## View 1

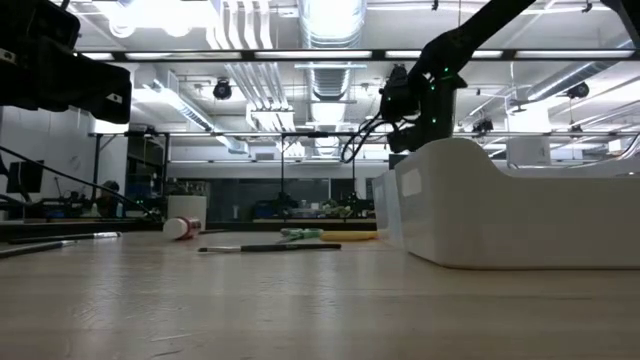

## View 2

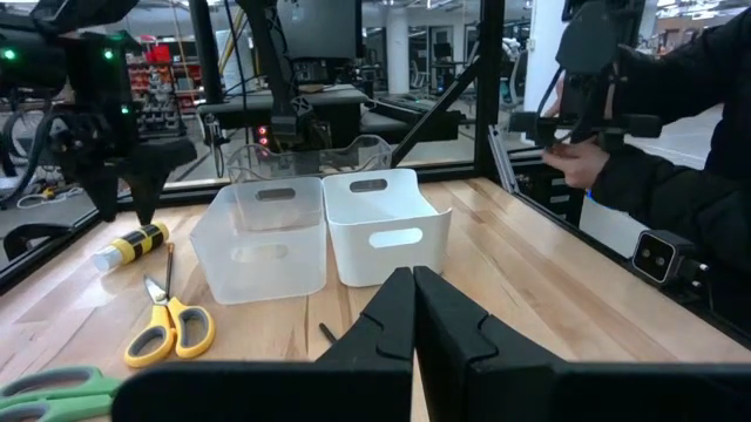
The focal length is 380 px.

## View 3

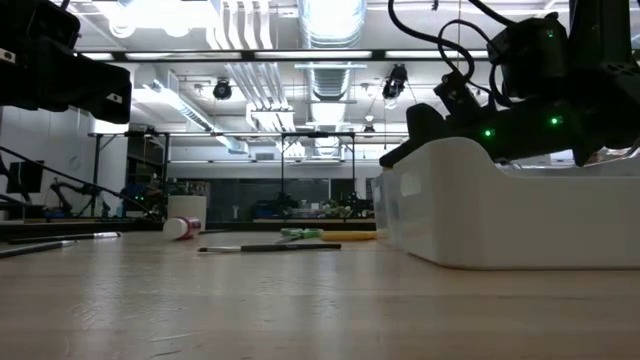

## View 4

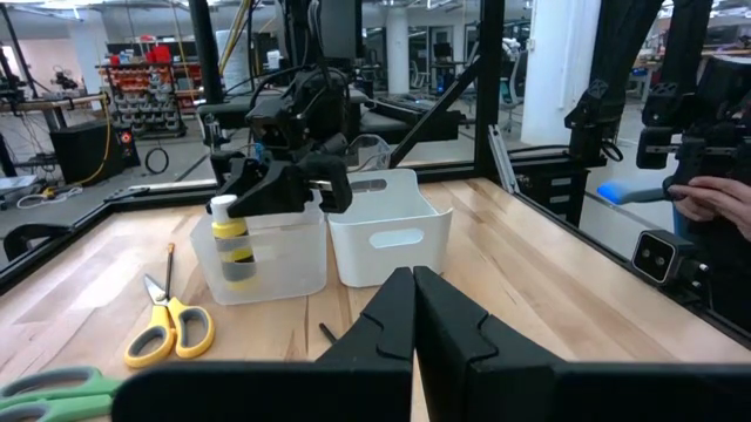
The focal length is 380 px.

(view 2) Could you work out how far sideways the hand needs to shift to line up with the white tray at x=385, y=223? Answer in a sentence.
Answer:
The side offset from the fingertips to the white tray at x=385, y=223 works out to 0.005 meters left.
